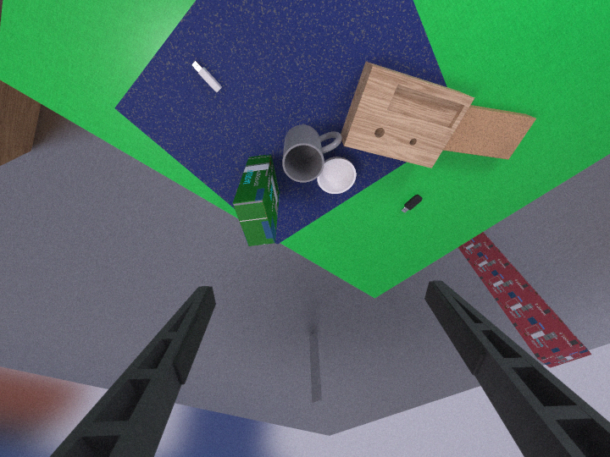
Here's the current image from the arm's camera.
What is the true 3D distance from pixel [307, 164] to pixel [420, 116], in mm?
201
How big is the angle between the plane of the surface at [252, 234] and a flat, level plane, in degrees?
0
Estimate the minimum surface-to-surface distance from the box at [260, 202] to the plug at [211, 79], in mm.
117
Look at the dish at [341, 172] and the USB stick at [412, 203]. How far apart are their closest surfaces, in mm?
144
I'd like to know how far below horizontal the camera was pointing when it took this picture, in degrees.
51
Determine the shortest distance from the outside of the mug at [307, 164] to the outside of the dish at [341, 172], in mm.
15
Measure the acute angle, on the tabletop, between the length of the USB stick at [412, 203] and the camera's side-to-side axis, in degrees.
53
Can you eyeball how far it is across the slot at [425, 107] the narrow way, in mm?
36
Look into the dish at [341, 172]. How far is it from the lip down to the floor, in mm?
25
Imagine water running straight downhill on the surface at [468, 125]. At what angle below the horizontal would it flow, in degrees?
0
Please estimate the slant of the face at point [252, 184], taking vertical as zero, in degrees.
0
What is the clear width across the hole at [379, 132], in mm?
16
